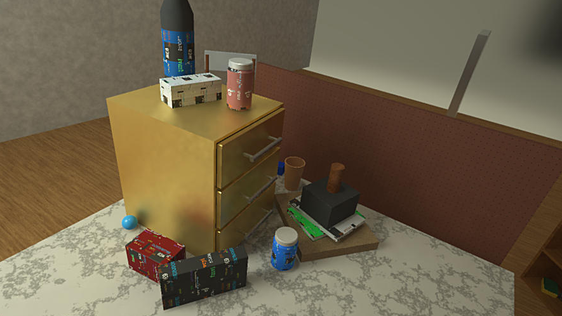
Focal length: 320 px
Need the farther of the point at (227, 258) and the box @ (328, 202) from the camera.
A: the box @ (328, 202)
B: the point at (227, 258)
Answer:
A
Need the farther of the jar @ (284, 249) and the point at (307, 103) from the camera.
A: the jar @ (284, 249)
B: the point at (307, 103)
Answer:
B
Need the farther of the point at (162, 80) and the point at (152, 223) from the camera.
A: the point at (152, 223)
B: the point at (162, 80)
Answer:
A
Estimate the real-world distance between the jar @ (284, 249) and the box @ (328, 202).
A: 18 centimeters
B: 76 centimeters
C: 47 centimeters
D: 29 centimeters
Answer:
A
